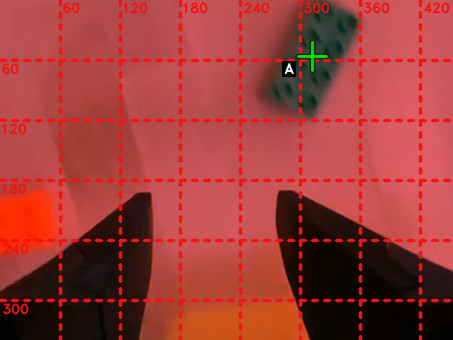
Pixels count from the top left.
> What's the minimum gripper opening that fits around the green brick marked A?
I'd say 33 millimetres.
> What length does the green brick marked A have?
Around 65 millimetres, longest side.
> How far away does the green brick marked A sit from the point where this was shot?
Somewhere near 227 millimetres.
